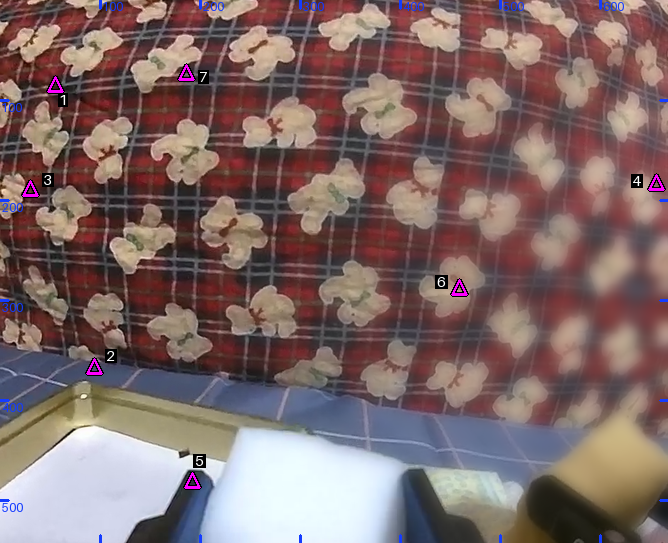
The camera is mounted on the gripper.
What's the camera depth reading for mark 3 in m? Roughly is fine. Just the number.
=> 0.43
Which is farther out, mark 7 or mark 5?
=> mark 7
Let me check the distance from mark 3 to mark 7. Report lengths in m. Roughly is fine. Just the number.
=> 0.23
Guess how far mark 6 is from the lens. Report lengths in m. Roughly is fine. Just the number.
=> 0.48
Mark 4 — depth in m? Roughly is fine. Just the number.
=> 0.49
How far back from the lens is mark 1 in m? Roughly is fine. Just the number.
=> 0.41
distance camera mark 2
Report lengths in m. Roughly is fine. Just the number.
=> 0.45
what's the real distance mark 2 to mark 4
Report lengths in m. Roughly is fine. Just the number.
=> 0.78
